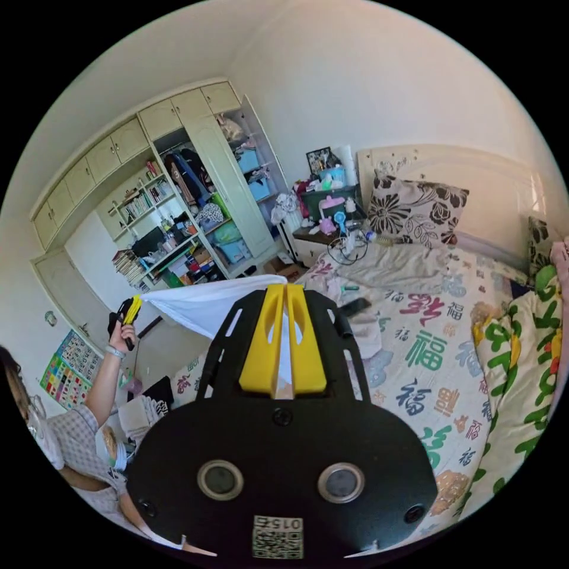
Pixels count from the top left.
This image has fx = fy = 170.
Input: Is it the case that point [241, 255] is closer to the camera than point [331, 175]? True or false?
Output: false
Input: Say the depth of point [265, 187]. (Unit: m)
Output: 2.19 meters
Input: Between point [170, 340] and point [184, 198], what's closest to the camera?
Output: point [184, 198]
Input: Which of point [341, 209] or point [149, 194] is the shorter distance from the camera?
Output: point [341, 209]
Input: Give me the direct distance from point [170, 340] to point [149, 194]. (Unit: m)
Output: 2.00 meters
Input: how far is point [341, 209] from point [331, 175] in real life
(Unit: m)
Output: 0.31 meters
